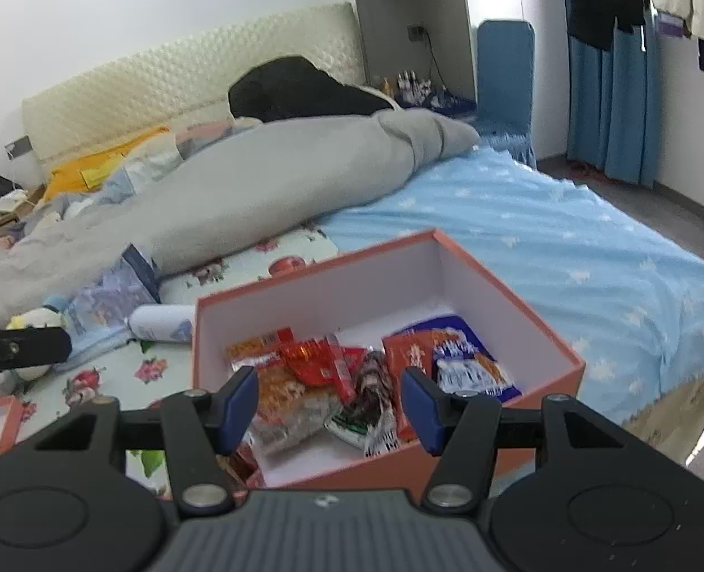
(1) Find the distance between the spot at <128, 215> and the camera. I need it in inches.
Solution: roughly 36.0 in
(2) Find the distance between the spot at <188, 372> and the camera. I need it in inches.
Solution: roughly 22.6 in
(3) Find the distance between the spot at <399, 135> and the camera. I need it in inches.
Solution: roughly 39.0 in
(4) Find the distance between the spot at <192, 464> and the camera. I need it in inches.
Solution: roughly 2.5 in
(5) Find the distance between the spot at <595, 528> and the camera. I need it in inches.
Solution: roughly 1.8 in
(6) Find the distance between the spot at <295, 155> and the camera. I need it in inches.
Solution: roughly 38.3 in
